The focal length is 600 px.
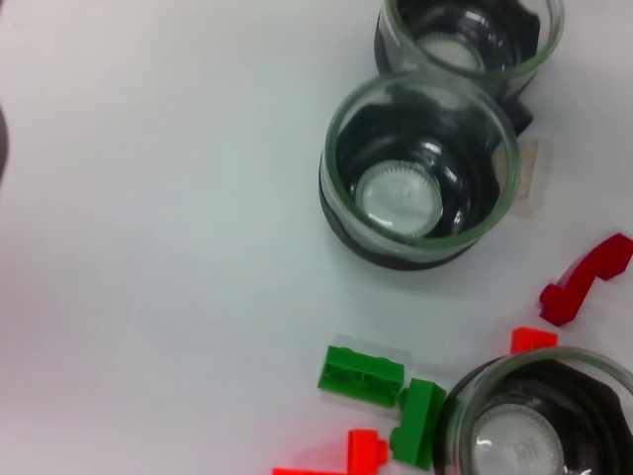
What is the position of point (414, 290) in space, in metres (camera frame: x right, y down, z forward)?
(0.041, 0.022, 0.265)

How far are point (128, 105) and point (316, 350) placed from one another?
0.144m

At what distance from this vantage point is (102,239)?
0.260 m

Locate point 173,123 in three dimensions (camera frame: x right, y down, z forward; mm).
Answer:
(-70, -55, 282)

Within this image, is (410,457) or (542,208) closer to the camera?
(410,457)

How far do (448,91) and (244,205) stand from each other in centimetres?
10.2

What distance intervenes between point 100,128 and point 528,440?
23.1 cm

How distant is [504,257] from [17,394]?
0.696ft

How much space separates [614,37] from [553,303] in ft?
0.512

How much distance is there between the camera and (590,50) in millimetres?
316

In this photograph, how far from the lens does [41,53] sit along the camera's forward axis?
28.7 centimetres

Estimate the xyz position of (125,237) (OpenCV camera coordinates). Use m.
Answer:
(-0.086, -0.001, 0.261)

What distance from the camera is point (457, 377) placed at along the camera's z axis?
0.254 meters

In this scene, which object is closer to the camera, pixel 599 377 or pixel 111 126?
pixel 599 377

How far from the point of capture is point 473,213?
10.38 inches

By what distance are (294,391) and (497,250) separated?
112mm

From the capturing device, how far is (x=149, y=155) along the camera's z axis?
10.83 inches

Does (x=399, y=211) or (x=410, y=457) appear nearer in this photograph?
(x=410, y=457)

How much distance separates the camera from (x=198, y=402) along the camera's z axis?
241mm

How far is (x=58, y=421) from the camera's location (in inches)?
9.20

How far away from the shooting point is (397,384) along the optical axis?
0.803 ft
